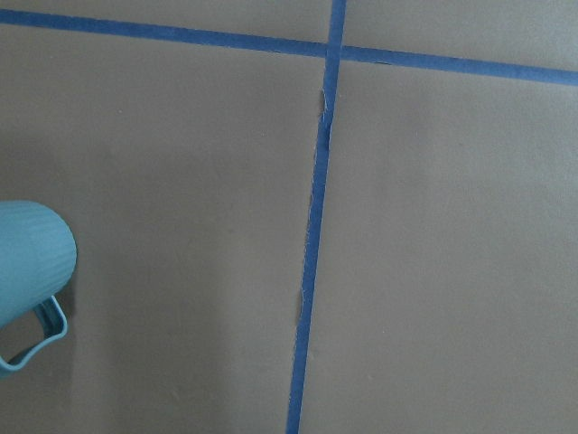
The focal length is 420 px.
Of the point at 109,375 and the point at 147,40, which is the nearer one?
the point at 147,40

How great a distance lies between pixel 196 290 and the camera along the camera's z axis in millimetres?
322

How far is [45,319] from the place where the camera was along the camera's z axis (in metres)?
0.31

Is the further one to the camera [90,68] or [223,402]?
[223,402]

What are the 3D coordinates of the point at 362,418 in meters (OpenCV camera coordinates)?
(0.058, 0.163, 0.335)

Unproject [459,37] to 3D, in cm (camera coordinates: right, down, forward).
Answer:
(12.4, -13.1, 30.6)

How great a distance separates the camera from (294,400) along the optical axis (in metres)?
0.33

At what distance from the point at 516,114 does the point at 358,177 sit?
127 mm

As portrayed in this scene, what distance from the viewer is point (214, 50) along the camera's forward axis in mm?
304

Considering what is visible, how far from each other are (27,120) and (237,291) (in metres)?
0.20

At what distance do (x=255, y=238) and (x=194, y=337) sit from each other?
9.2 centimetres

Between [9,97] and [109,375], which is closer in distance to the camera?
[9,97]

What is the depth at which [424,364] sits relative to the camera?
332mm

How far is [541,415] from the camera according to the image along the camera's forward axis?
33.9 centimetres

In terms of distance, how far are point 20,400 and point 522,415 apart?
0.40m

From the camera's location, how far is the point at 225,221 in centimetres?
31.7

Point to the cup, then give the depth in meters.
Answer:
[27, 266], 0.257 meters

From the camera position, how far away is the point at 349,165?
1.032 feet
